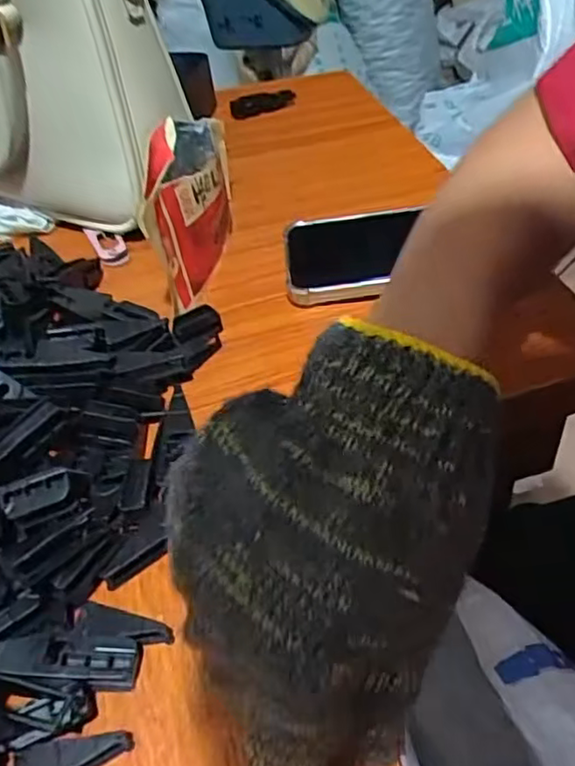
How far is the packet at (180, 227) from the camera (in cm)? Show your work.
Edge pixels: (183, 121), (183, 313)
True span ≈ 12.7 cm
Span in the image = 313 - 121 = 192 px
Focal length ≈ 650 px
Depth = focal length * true span / span in the image = 650 * 12.7 / 192 = 43.0 cm
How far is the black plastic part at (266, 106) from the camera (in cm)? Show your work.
Edge pixels: (230, 111), (296, 94)
True span ≈ 6.7 cm
Span in the image = sqrt((296 - 230)^2 + (111 - 94)^2) = 68 px
Depth = focal length * true span / span in the image = 650 * 6.7 / 68 = 64.0 cm
